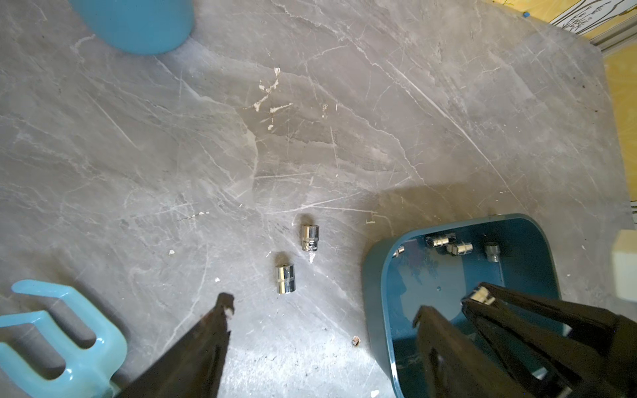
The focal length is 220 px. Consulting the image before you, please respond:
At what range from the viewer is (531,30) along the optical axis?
17.39 inches

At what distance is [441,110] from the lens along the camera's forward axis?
1.112 ft

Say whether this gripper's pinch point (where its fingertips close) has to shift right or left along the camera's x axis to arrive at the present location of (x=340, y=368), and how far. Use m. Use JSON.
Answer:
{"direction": "right", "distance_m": 0.024}

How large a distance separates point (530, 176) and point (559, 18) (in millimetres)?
351

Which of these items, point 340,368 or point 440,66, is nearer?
point 340,368

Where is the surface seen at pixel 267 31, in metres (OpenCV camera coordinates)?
(-0.064, -0.187, 0.273)

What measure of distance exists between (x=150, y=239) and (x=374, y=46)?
0.356m

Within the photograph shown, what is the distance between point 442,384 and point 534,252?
0.308 m

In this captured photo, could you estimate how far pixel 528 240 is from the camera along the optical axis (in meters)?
0.285

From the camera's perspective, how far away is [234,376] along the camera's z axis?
21.4 cm

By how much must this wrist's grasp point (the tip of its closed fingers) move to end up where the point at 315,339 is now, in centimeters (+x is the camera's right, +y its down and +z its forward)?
(-0.4, 9.8, 14.5)

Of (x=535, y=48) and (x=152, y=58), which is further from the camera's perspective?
(x=535, y=48)

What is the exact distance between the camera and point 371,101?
304 millimetres

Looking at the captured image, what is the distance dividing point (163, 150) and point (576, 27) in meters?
0.813

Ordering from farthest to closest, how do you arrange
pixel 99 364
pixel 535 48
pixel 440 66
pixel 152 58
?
pixel 535 48, pixel 440 66, pixel 152 58, pixel 99 364

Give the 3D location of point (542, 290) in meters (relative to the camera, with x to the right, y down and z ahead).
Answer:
(0.280, 0.114, 0.278)

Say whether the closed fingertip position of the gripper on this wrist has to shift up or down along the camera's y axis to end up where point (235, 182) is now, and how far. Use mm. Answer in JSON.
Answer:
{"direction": "up", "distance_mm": 61}

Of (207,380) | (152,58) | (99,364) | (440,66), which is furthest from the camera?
(440,66)

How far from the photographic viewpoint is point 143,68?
0.227 meters

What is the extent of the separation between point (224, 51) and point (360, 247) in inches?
10.47

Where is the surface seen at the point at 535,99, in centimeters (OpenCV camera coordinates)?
(40.3, -16.3, 41.2)

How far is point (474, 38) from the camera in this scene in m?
0.387

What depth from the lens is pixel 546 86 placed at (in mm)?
428

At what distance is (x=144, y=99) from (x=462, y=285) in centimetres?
43.1

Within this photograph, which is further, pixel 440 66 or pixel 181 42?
pixel 440 66

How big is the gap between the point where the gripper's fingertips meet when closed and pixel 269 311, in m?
0.159

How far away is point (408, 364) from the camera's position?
0.260 metres
